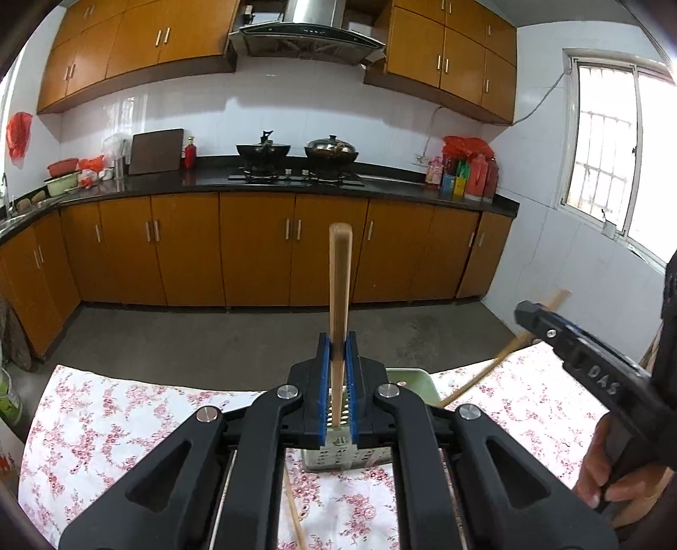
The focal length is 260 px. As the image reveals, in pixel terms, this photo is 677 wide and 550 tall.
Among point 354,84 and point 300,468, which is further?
point 354,84

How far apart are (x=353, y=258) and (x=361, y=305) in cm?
40.6

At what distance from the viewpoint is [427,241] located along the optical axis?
4.963ft

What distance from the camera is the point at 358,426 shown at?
0.217ft

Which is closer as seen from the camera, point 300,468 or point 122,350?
point 300,468

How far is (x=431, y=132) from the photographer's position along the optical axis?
172.0 centimetres

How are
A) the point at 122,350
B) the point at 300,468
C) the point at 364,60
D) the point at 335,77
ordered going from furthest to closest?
the point at 335,77 > the point at 364,60 > the point at 122,350 > the point at 300,468

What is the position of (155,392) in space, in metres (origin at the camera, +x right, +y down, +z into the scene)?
(-0.280, 0.181, 0.300)

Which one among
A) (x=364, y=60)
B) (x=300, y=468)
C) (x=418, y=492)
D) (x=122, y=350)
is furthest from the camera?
(x=364, y=60)

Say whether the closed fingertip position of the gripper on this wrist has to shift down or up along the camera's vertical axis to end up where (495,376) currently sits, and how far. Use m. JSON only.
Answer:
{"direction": "down", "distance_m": 0.175}

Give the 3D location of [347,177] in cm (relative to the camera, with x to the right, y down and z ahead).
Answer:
(5.9, -61.1, 156.1)

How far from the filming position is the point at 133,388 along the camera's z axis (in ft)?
0.948

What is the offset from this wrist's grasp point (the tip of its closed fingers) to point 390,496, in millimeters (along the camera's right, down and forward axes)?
(66, 241, 102)

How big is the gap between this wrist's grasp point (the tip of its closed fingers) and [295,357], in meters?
1.202

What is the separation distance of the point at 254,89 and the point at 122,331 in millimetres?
1711

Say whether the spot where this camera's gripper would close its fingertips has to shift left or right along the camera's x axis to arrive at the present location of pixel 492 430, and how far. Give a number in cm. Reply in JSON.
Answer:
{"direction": "right", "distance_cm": 4.3}

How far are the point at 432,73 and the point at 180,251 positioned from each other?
1806mm

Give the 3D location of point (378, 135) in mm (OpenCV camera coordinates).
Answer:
(295, -1001, 1666)

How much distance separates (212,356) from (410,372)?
1176mm

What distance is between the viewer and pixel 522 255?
1531 millimetres

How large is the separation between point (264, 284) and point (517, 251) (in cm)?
174.1

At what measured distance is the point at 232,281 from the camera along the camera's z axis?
4.444ft

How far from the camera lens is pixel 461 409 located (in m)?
0.065

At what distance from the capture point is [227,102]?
132.8cm

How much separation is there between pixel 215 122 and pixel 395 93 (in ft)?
4.193

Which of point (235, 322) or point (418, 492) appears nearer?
point (418, 492)

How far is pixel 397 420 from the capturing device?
0.210 ft
